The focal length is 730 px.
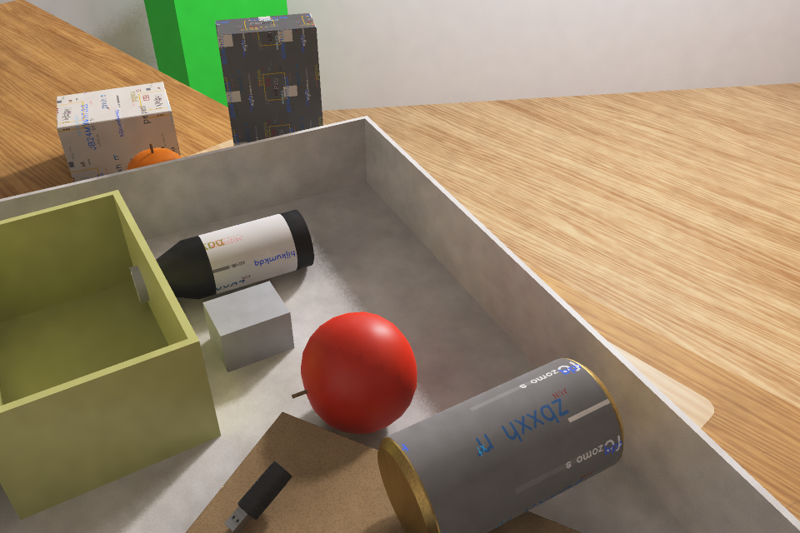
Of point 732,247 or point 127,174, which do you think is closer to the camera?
point 127,174

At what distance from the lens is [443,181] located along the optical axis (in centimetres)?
255.4

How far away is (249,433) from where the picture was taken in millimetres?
497

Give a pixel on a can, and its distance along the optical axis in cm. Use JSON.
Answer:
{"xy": [502, 450], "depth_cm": 36.7}

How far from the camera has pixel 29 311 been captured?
588mm

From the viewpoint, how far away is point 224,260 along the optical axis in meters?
0.58

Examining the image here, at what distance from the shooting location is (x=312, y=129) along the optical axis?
0.69m

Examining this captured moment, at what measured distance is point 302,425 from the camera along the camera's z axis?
0.46 metres

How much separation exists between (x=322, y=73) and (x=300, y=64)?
2300 mm

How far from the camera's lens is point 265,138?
0.71 meters

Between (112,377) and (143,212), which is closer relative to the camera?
(112,377)

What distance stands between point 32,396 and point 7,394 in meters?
0.14

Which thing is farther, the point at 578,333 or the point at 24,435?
the point at 578,333

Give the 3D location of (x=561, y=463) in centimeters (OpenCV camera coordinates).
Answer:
(8.3, 10.2, 37.6)

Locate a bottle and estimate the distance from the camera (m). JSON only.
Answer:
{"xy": [233, 256], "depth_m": 0.587}

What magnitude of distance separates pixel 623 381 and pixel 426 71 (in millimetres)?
2634

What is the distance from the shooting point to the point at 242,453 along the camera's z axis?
1.589 ft

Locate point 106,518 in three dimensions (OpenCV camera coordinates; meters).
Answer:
(-0.179, 0.154, 0.446)

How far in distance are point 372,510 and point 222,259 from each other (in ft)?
0.84
